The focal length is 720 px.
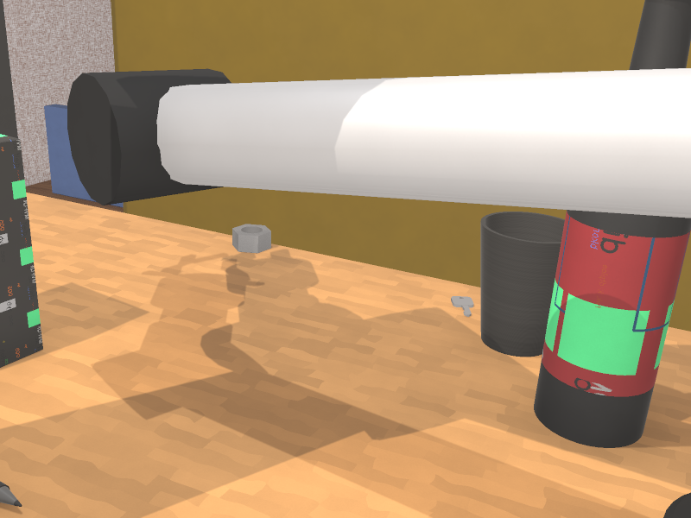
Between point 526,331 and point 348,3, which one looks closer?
point 526,331

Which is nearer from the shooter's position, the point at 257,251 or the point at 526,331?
the point at 526,331

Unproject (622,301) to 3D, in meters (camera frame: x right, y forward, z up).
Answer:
(0.172, 0.445, -0.027)

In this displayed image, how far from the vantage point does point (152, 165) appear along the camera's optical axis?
0.431m

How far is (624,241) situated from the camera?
17.01 inches

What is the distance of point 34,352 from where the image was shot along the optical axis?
0.560 m

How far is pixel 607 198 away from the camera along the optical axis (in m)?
0.303

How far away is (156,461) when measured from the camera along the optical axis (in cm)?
44.4

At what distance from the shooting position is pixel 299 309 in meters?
0.662

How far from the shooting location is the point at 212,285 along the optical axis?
704mm

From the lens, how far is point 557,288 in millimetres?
479

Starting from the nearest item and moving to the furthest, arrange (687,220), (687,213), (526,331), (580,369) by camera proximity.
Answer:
(687,213) → (687,220) → (580,369) → (526,331)

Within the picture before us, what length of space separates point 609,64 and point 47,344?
67.1cm

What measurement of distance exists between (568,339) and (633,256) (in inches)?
2.82

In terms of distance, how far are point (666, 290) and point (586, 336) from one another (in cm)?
5.6

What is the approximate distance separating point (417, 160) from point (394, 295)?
37.5 cm

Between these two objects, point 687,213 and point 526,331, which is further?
point 526,331

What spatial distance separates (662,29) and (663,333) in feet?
0.621

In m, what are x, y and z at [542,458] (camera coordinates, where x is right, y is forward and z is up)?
(0.129, 0.467, -0.130)

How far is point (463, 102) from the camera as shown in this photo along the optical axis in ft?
1.069

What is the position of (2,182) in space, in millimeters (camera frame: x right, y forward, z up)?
(-241, 503, 54)

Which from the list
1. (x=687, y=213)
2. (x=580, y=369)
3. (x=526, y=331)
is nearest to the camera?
(x=687, y=213)

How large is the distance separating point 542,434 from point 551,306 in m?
0.089
